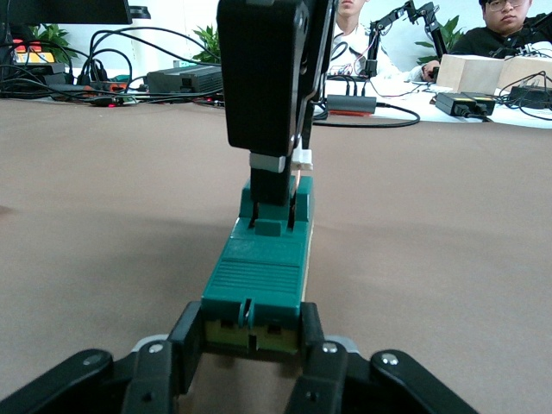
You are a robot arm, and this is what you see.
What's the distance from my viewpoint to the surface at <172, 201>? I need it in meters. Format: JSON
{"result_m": 0.290}

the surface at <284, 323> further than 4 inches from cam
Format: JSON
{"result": true}

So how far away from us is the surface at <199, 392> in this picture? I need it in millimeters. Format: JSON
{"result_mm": 136}

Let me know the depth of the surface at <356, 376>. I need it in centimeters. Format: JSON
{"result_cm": 10.8}

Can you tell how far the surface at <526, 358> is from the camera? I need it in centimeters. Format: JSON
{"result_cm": 15.3}

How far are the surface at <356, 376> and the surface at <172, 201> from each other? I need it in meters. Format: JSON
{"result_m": 0.226}

